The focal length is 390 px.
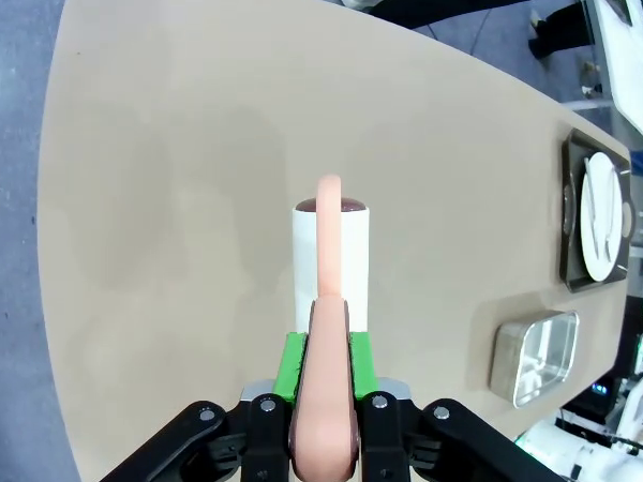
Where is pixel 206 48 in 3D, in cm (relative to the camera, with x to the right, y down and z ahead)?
(-9.8, -16.4, 29.5)

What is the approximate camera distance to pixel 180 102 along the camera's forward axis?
28.9 centimetres

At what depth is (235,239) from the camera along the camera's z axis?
1.051 feet

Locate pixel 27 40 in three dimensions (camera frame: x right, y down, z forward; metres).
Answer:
(-0.838, -0.583, 0.774)

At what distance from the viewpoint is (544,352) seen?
1.885ft

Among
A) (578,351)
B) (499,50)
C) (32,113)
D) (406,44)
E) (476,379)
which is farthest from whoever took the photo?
(499,50)

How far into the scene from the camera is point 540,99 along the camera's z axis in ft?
1.75

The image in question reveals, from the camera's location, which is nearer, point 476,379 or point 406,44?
point 406,44

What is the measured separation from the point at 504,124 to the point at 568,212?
223 mm

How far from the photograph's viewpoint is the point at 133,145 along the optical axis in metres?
0.27

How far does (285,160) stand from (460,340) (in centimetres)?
31.3

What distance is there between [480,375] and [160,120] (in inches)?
19.64

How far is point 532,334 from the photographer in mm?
548

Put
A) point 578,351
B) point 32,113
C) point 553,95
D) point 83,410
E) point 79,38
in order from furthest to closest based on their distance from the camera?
point 553,95, point 32,113, point 578,351, point 83,410, point 79,38

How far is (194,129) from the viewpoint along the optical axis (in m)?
0.30

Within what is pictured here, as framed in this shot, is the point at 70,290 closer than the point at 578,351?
Yes

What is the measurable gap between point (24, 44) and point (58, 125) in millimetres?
960

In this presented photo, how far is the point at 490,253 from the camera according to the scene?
0.48 meters

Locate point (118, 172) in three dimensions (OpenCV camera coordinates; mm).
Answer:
(-157, -53, 271)

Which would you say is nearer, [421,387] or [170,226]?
[170,226]

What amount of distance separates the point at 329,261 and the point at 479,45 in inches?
77.44

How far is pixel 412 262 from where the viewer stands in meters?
0.41

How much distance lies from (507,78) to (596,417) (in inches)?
102.77
